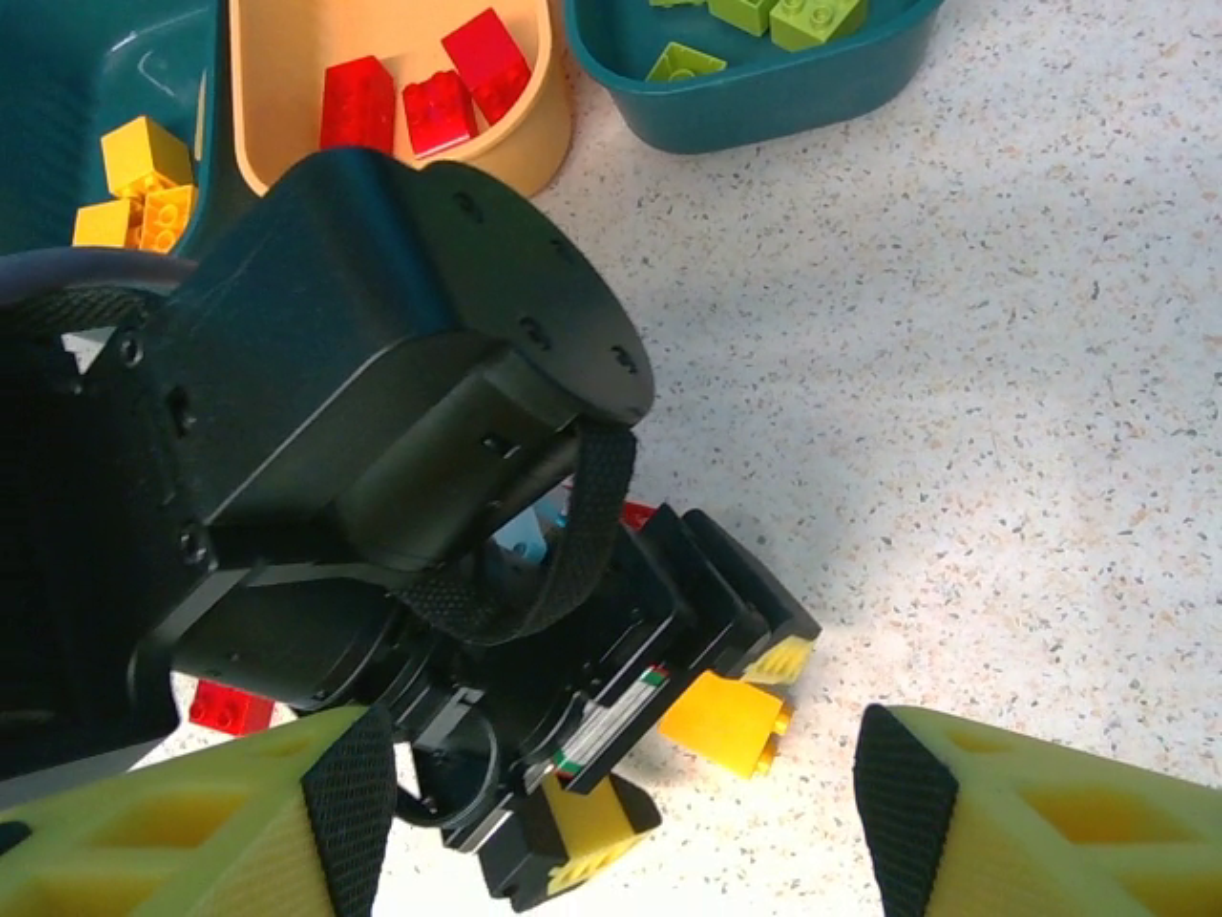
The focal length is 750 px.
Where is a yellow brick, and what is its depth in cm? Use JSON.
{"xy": [146, 161], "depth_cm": 41.7}
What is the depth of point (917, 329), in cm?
31.7
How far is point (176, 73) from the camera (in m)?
0.471
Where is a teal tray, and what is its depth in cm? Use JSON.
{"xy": [774, 94], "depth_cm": 30.6}
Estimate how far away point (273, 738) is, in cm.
8.0
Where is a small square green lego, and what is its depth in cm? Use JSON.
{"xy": [791, 33], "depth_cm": 34.4}
